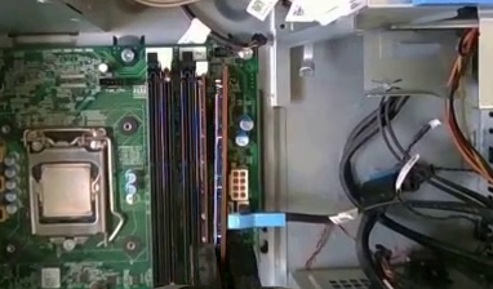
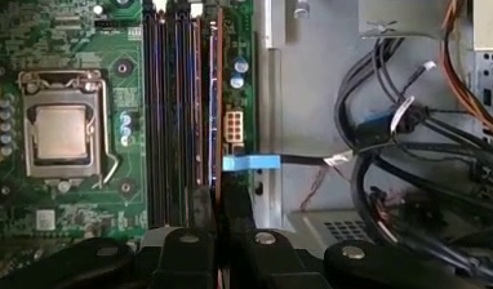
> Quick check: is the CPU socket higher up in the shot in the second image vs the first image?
Yes
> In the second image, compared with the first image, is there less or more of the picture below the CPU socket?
More
